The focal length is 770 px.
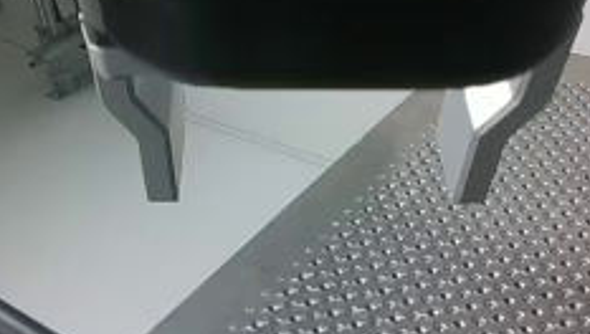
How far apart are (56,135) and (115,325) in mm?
782

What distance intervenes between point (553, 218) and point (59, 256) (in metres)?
1.306

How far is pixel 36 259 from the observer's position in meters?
1.701

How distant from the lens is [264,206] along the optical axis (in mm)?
1813

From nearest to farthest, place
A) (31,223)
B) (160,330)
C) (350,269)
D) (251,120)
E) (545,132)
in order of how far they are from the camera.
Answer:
(160,330) < (350,269) < (545,132) < (31,223) < (251,120)

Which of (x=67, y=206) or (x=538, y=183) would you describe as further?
(x=67, y=206)

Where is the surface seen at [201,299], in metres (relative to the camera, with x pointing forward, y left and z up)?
(0.581, 0.071, -0.100)

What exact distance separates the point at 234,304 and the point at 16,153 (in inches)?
65.11

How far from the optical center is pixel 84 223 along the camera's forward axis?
179.4 centimetres

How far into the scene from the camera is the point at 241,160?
197.5 centimetres

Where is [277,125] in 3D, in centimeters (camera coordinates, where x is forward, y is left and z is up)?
(195.2, 4.5, 10.6)

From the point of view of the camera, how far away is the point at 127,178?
1.938 metres

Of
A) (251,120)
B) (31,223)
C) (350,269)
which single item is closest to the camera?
(350,269)

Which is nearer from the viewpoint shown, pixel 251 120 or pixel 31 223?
pixel 31 223

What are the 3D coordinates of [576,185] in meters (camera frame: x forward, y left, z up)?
(0.679, -0.242, -0.016)

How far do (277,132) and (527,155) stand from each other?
1274 millimetres

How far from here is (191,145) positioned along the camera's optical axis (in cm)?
204.9

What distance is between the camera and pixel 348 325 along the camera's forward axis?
21.87 inches

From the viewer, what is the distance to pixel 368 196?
679mm

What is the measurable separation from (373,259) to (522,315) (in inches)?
4.62

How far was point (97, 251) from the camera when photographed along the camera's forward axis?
5.621ft

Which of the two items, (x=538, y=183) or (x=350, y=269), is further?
(x=538, y=183)

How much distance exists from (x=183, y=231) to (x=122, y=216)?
0.547ft
